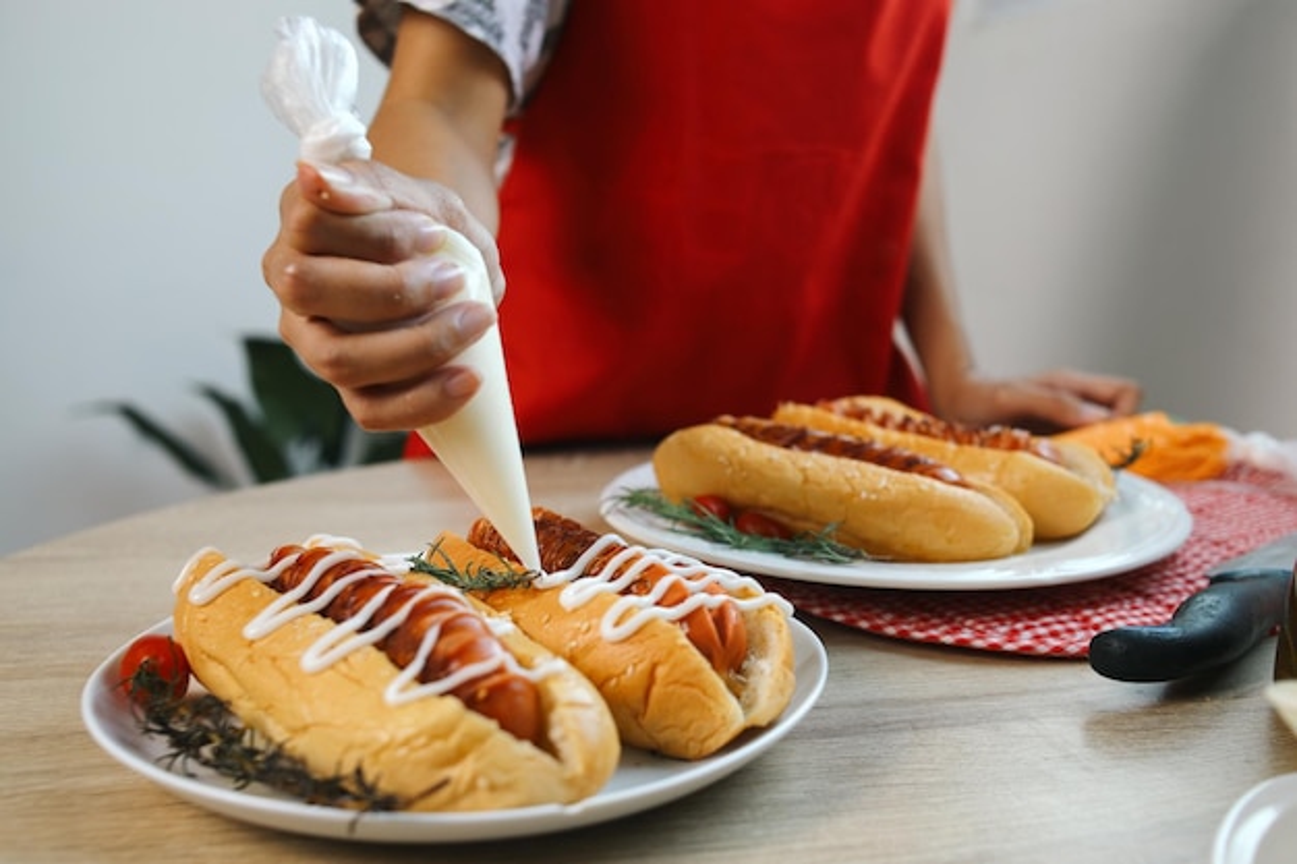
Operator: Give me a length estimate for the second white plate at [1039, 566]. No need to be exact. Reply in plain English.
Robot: I'd put the second white plate at [1039, 566] at 273 millimetres.
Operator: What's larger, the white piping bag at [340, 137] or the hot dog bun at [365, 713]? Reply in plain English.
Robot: Probably the white piping bag.
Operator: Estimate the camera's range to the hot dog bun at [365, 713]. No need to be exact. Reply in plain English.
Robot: Around 606 millimetres.
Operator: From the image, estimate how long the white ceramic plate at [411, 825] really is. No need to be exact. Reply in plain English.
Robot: I make the white ceramic plate at [411, 825] about 225 millimetres.
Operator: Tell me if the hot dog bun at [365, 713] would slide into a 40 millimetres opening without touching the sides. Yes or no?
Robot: no
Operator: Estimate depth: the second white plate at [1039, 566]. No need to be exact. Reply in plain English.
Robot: It's 869 millimetres away.
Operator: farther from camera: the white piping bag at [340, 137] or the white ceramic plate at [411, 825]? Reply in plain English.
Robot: The white piping bag sits farther back.
